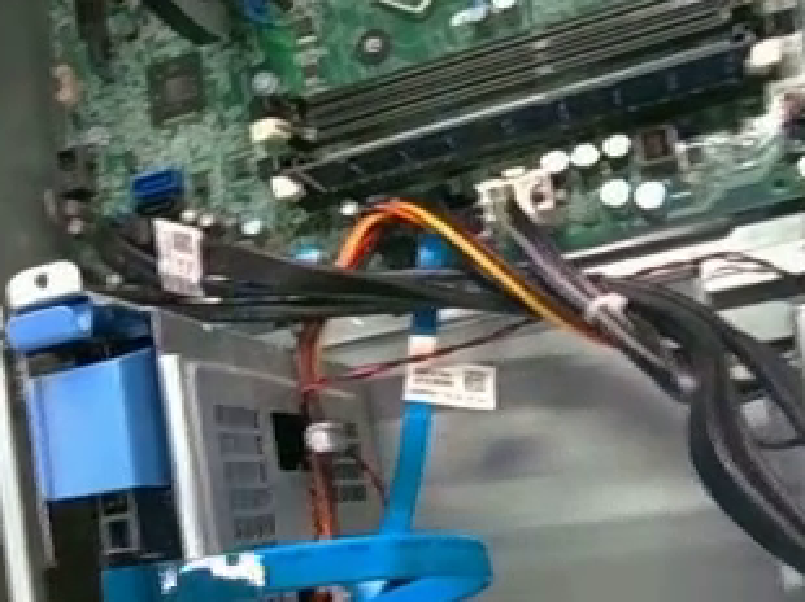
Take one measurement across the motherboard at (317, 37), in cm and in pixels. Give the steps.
Actual span ≈ 25.4 cm
Edges: (53, 37), (803, 37)
Apparent span = 803 - 53 = 750 px
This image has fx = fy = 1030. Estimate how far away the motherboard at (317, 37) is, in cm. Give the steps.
Depth = focal length × actual span / apparent span = 1030 × 25.4 / 750 = 34.9 cm
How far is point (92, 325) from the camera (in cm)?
21.2
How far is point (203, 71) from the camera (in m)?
0.359
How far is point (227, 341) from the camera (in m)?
0.250
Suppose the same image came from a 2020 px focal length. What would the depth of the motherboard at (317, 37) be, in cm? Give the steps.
Depth = focal length × actual span / apparent span = 2020 × 25.4 / 750 = 68.4 cm
